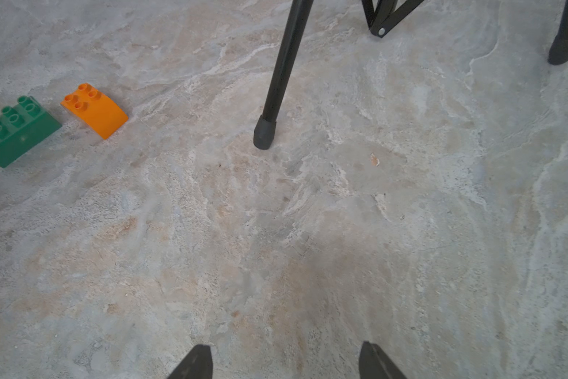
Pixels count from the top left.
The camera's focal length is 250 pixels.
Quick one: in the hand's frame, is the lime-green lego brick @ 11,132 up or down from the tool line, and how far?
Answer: up 48 millimeters
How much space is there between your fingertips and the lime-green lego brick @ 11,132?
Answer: 316 millimeters
